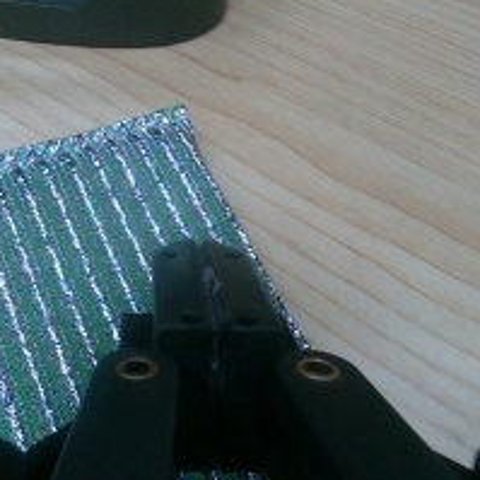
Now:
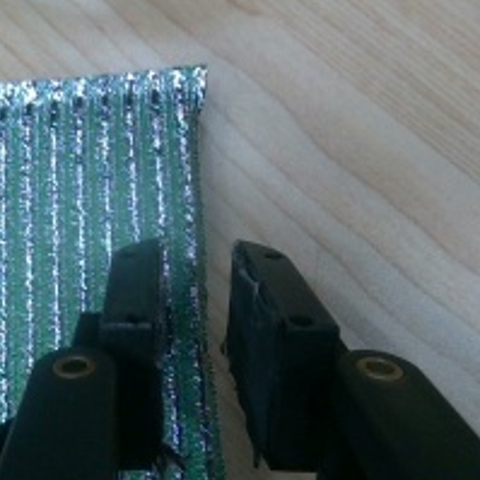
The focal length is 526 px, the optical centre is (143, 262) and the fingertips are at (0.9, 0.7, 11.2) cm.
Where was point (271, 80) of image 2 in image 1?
[268, 126]
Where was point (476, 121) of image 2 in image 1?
[441, 140]
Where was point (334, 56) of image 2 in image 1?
[314, 105]
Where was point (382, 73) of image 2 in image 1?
[356, 113]
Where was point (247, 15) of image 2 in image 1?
[233, 81]
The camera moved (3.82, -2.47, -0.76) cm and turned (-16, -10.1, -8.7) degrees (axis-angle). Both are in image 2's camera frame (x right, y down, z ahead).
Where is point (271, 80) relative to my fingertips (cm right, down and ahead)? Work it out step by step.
Match in image 1: (268, 126)
Lens distortion: small
Corrected for the turn = (268, 126) rotated by (16, 10.1, 8.7) degrees = (430, -30)
Shift in x = 430 − 271 = 159 px
Pixels from centre = 430 − 143 = 287 px
Depth = (focal length × move right − pixels from centre × move ahead) ÷ shift = (526 × 3.82 − 287 × (-0.76)) ÷ 159 = (2009.32 − (-218.12)) ÷ 159 = 2227.44 ÷ 159 = 14.0 cm
Right of the camera = (x − centre x) × depth ÷ focal length = (271 − 143) × 14.0 ÷ 526 = 3.4 cm
Down from the camera = (y − centre y) × depth ÷ focal length = (80 − 262) × 14.0 ÷ 526 = -4.8 cm
From the fingertips = (right, down, depth) − fingertips = (3.4, -4.8, 14.0) − (0.9, 0.7, 11.2) = (2.5, -5.5, 2.8) cm
Would the fingertips close on that exact spot? no
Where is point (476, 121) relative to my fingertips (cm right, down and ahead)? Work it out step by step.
Match in image 1: (441, 140)
Lens distortion: small
Corrected for the turn = (441, 140) rotated by (16, 10.1, 8.7) degrees = (656, 9)
Shift in x = 656 − 476 = 180 px
Pixels from centre = 656 − 143 = 513 px
Depth = (focal length × move right − pixels from centre × move ahead) ÷ shift = (526 × 3.82 − 513 × (-0.76)) ÷ 180 = (2009.32 − (-389.88)) ÷ 180 = 2399.2 ÷ 180 = 13.3 cm
Right of the camera = (x − centre x) × depth ÷ focal length = (476 − 143) × 13.3 ÷ 526 = 8.4 cm
Down from the camera = (y − centre y) × depth ÷ focal length = (121 − 262) × 13.3 ÷ 526 = -3.6 cm
From the fingertips = (right, down, depth) − fingertips = (8.4, -3.6, 13.3) − (0.9, 0.7, 11.2) = (7.5, -4.3, 2.1) cm
Would the fingertips close on that exact spot? no
